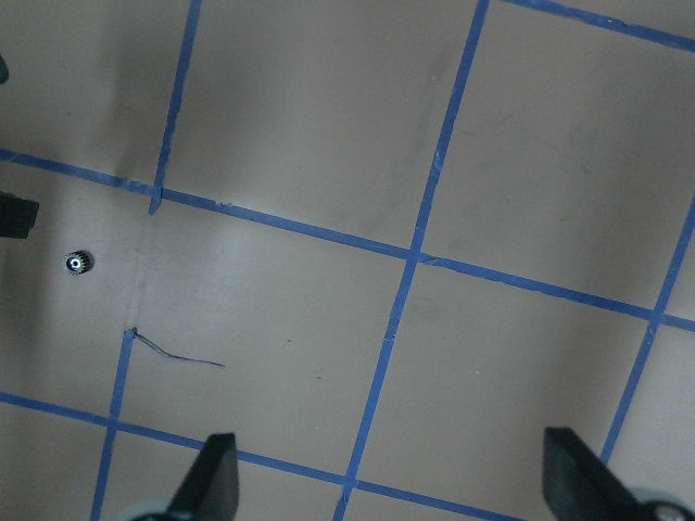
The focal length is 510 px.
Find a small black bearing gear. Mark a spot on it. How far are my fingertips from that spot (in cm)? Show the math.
Where the fingertips would meet: pixel (386, 442), depth ≈ 16.0 cm
Small black bearing gear: pixel (78, 261), depth ≈ 47.3 cm
Ahead = object depth − fingertip depth = 47.3 − 16.0 = 31.3 cm
Right of the fingertips ≈ -26.6 cm
Down from the fingertips ≈ -5.7 cm
Distance = √(ahead² + right² + down²) = √(31.3² + (-26.6)² + (-5.7)²) = 41.5 cm
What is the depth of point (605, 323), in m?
0.479
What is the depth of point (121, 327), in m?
0.491
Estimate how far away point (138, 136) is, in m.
0.461
